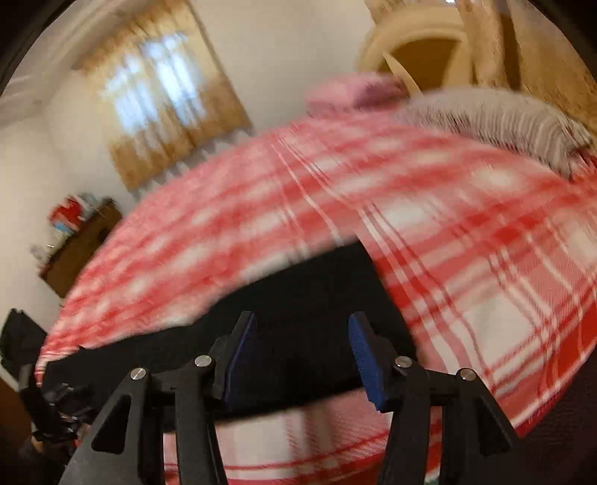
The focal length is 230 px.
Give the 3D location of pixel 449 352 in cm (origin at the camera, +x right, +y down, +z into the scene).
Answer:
(8.6, 5.6, 10.4)

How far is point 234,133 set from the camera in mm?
1994

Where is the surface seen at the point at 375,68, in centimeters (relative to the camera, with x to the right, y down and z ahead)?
(47.9, -120.1, 103.6)

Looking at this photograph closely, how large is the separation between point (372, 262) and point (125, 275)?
611mm

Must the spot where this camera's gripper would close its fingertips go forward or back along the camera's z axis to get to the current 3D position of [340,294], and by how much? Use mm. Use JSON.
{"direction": "forward", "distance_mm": 32}

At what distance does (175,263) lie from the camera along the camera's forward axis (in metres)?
0.41

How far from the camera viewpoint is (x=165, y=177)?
207.9cm

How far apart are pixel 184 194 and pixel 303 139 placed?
531 mm

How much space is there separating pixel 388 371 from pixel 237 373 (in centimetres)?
5.4

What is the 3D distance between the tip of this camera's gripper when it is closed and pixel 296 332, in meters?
0.02

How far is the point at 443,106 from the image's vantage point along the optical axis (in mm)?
451

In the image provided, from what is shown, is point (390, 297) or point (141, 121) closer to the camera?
point (390, 297)

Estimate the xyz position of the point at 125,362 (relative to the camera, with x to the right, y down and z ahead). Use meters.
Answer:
(-0.253, 0.154, 0.234)

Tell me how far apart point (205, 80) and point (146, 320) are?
7.471 ft

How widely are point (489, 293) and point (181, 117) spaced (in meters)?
2.49

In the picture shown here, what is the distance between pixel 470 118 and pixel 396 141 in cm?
22.4

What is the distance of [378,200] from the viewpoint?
0.29 m

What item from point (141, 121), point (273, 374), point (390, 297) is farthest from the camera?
point (141, 121)

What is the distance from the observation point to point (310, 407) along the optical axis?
112 mm

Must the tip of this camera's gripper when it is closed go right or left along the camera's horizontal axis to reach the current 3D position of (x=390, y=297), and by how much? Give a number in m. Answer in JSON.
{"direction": "right", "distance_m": 0.062}

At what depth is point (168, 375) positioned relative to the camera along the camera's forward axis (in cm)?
6.5

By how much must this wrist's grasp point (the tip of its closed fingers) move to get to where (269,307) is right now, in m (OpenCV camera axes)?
(-0.024, 0.002, 0.039)

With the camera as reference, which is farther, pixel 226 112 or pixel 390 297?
pixel 226 112

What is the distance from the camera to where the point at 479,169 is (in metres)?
0.26

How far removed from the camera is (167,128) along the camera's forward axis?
5.659ft

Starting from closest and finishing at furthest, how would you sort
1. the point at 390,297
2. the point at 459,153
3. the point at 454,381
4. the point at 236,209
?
the point at 454,381, the point at 390,297, the point at 459,153, the point at 236,209
